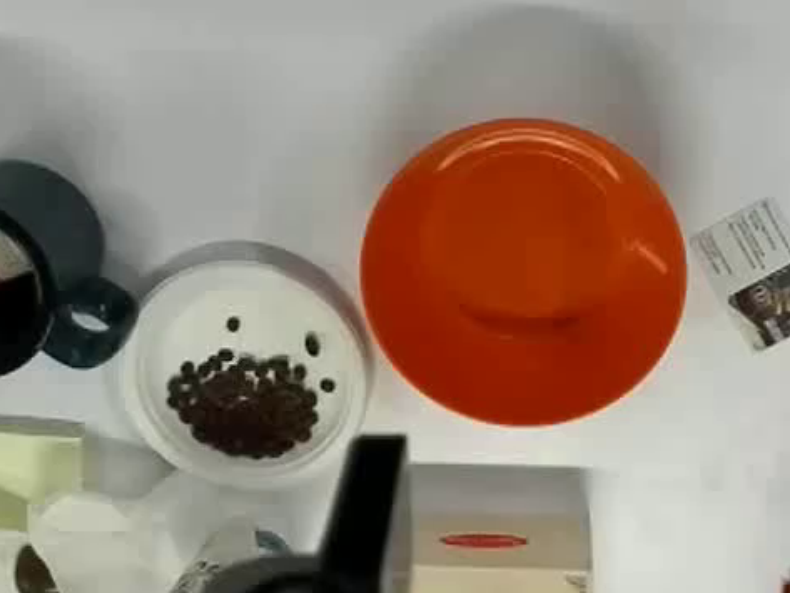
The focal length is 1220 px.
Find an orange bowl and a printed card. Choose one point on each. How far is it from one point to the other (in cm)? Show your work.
Orange bowl: pixel (526, 271), depth ≈ 70.1 cm
Printed card: pixel (764, 274), depth ≈ 69.6 cm
Difference in the image plane ≈ 13.5 cm
Depth difference = 70.1 - 69.6 = 0.5 cm
Distance = √(difference in the image plane² + depth difference²) = √(13.5² + 0.5²) = 13.5 cm
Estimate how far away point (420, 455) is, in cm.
76.9
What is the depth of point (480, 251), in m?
0.70
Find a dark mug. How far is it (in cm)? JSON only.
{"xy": [55, 224], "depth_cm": 65.6}
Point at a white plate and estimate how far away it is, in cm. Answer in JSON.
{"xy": [191, 319], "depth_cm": 73.2}
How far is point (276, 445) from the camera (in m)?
0.76
